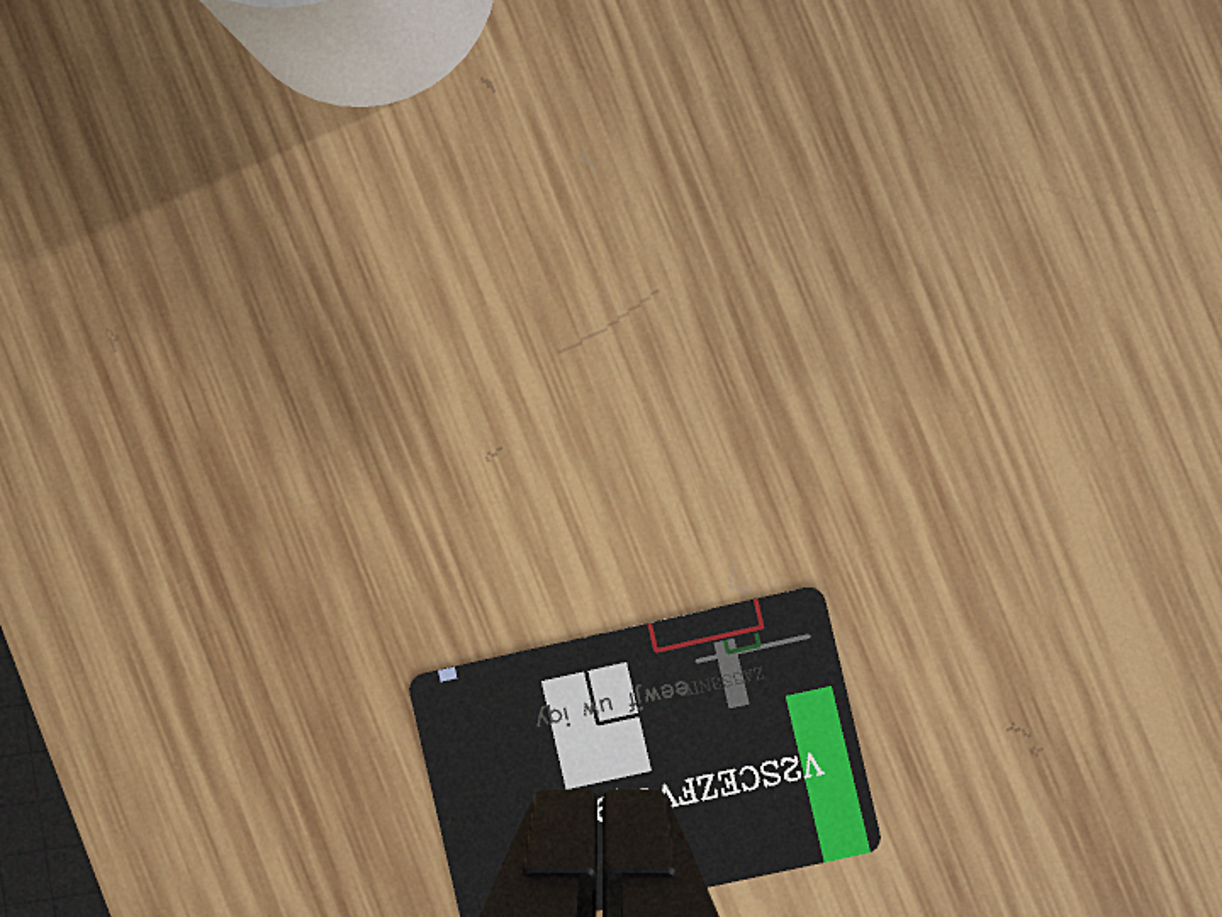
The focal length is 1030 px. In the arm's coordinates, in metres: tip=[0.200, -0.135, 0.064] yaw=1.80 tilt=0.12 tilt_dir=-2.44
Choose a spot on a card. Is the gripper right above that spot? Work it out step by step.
Card: at (666, 724)
Where the gripper would land: (615, 742)
Offset right in the image ≈ 0.010 m
Offset up in the image ≈ 0.004 m
Image right, in the arm's axes = (cos(yaw), sin(yaw)) = (cos(1.80), sin(1.80)) = (-0.227, 0.974)
Image up, in the arm's axes = (-sin(yaw), cos(yaw)) = (-0.974, -0.227)
Move = offset right × image right + offset up × image up = 0.010 × (-0.227, 0.974) + 0.004 × (-0.974, -0.227) = (-0.006, 0.009) m
Goal = tip + move = (0.200, -0.135) + (-0.006, 0.009) = (0.194, -0.126) m
Distance to move = √((-0.006)² + 0.009²) = 0.011 m
Lined up (within 0.02 m)? 0.011 < 0.02, so yes
